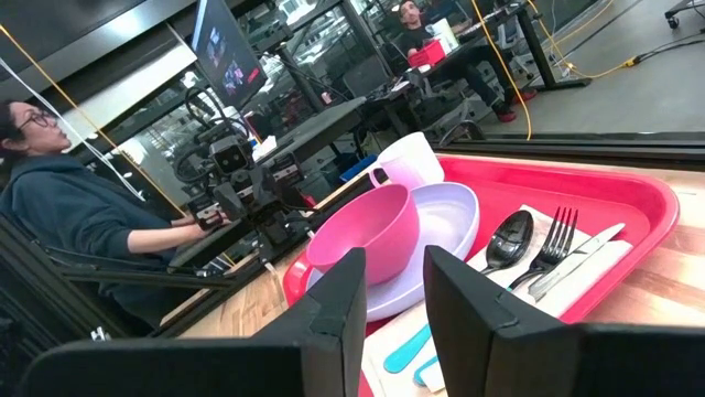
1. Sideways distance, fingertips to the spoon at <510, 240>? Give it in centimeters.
Right 13.8 cm
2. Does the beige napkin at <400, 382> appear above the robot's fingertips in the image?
No
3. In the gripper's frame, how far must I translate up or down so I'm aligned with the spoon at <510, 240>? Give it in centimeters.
Down 10.6 cm
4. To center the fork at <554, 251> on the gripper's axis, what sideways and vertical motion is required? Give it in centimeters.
Right 16.3 cm, down 10.0 cm
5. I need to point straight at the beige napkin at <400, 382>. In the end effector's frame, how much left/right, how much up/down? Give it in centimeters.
Right 2.4 cm, down 18.8 cm
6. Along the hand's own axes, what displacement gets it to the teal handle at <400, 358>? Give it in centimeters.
Right 2.6 cm, down 18.8 cm, forward 15.1 cm
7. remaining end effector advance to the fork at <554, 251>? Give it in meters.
0.185 m
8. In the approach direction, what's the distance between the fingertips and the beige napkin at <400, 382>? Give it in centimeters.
12.6 cm
